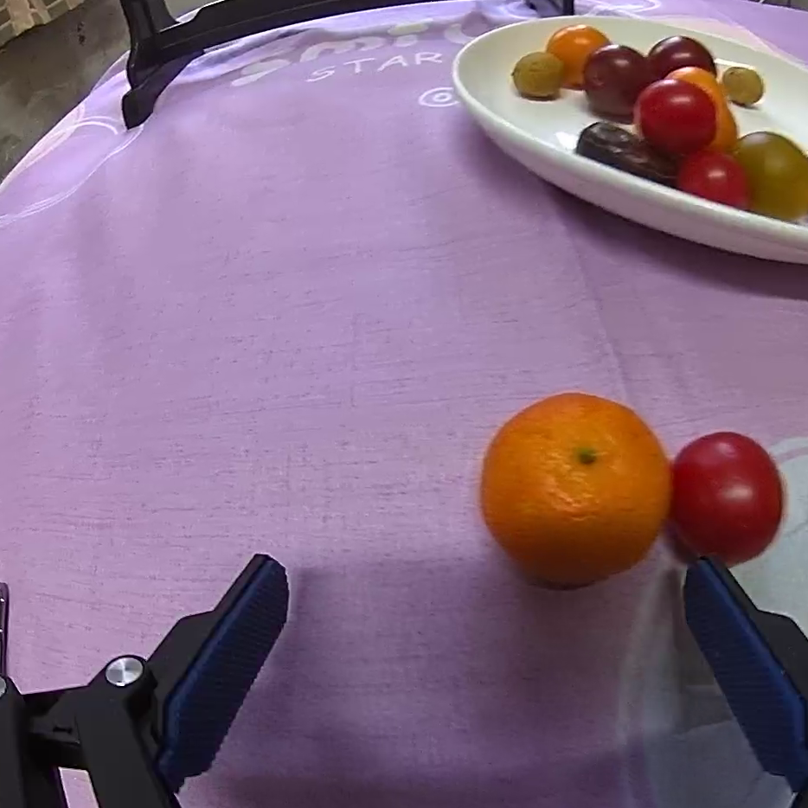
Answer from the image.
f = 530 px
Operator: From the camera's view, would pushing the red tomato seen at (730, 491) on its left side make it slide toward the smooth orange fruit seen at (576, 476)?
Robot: No.
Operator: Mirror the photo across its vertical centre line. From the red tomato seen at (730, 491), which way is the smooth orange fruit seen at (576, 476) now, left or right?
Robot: Right.
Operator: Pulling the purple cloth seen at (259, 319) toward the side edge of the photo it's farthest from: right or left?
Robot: Right.
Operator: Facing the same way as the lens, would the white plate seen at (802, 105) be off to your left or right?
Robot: Right.
